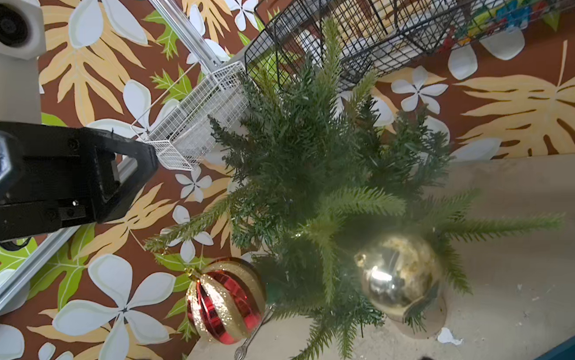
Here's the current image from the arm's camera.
Give me the difference in range between the point at <264, 51> and the point at <249, 238>, the first being farther. Use cm. Return JSON.
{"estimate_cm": 40.7}
When you look at this photo, can you tell me which of the two, the point at <539, 304> or the point at <284, 139>, is positioned farther away from the camera that took it? Return JSON.
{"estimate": "point at <539, 304>"}
Q: distance between the point at <149, 196> and the point at <257, 232> (cm)? Return JSON.
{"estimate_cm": 57.3}
Of the point at <149, 196> and the point at <547, 263>, which sits deeper in the scene? Return JSON.
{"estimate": "point at <149, 196>"}
i need the depth for the point at <257, 232>
Use cm. Return JSON.
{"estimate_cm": 27.5}
need distance the point at <547, 263> to the point at <264, 51>
Use cm. Return JSON.
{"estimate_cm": 61.1}
